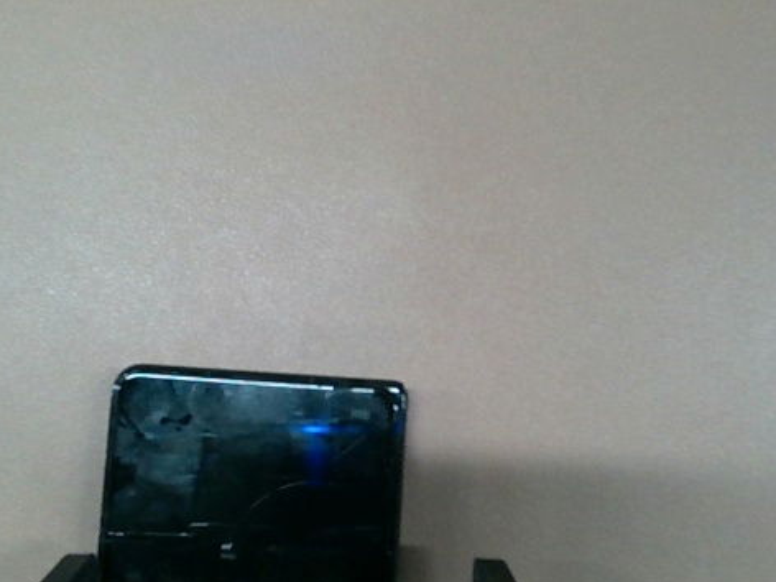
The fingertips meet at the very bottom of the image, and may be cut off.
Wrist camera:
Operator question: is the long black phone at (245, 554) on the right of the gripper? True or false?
false
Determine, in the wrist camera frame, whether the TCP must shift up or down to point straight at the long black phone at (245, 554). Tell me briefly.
Up, in the image.
